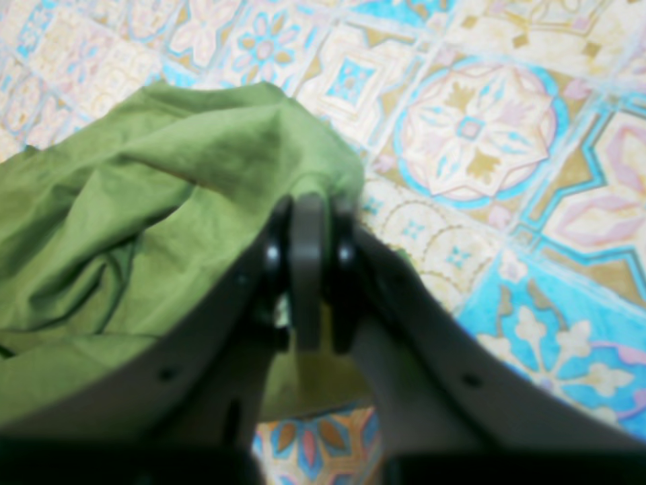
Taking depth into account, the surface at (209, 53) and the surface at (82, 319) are 24 cm apart.
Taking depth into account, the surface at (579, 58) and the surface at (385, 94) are 10 cm apart.
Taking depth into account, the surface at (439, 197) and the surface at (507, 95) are 6 cm apart.
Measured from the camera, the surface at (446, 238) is 20 cm away.
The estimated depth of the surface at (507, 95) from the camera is 20 cm.
